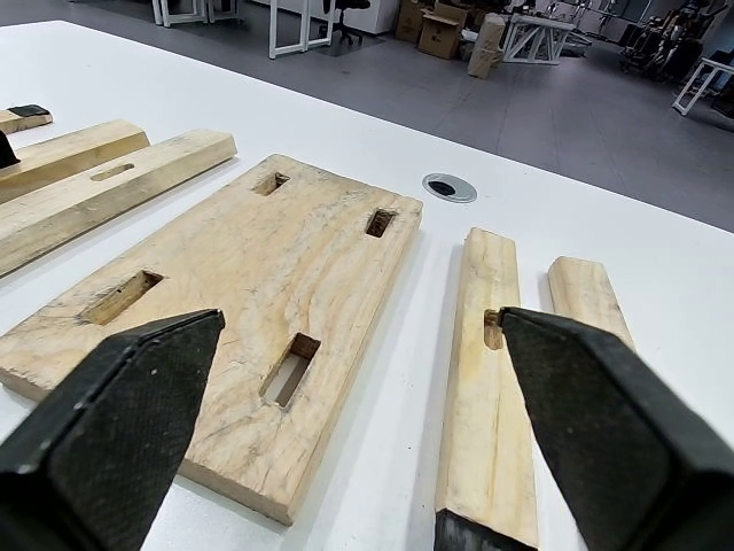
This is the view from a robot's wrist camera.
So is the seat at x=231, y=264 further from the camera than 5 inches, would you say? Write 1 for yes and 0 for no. 1
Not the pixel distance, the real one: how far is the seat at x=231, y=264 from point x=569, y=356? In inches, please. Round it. About 7 inches.
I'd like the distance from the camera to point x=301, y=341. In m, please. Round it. About 0.17 meters.
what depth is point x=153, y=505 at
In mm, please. About 68 millimeters.
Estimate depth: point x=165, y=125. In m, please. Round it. About 0.35 meters.
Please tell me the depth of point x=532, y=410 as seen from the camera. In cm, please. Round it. About 8 centimeters.
